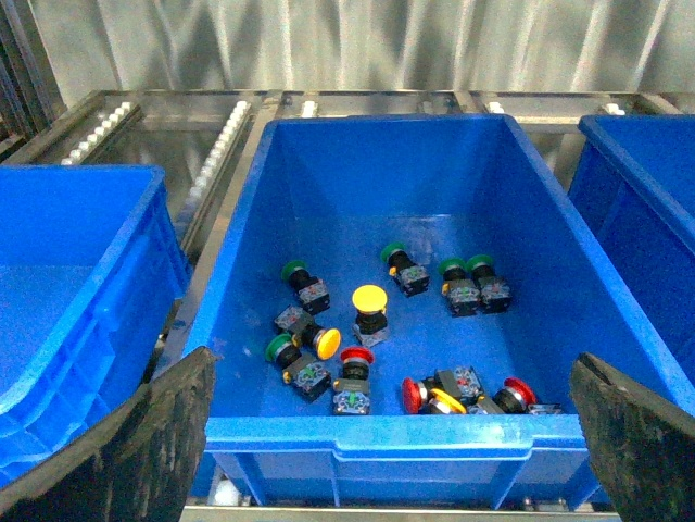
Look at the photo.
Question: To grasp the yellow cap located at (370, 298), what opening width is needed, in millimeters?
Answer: 42 mm

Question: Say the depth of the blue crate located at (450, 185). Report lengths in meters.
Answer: 0.73 m

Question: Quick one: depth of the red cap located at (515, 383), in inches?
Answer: 18 in

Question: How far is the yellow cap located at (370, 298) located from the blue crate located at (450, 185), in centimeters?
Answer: 31 cm

